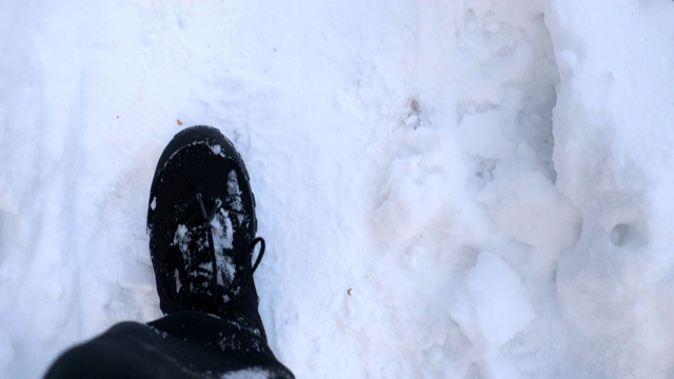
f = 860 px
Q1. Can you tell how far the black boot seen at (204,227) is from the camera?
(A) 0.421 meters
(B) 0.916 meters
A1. B

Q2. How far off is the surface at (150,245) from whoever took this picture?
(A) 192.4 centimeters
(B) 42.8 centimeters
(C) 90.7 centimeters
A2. C

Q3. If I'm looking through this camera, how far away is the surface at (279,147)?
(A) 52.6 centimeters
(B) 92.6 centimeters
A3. B

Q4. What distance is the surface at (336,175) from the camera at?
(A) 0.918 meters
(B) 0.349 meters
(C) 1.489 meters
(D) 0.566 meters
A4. A

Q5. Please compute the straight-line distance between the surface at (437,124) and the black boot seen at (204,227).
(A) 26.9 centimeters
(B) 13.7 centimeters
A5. A

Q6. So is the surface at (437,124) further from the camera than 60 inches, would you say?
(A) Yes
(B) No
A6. B

